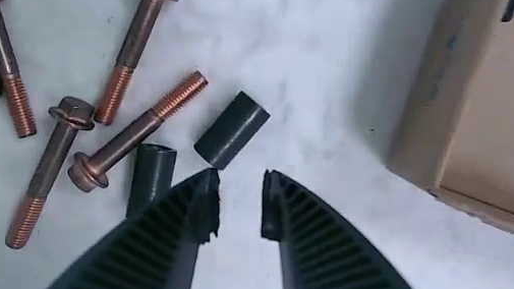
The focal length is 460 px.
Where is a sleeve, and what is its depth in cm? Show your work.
Location: (231, 129)
Opposite edges: (205, 161), (256, 102)
Size in the image = √((256 − 205)² + (161 − 102)²) = 78 px
Actual size ≈ 3.6 cm
Depth = focal length × actual size / size in the image = 460 × 3.6 / 78 = 21.2 cm
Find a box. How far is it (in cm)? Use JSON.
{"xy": [453, 45], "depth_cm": 20.2}
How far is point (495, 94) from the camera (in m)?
0.217
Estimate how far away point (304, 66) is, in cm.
22.1
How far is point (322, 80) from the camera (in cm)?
22.1
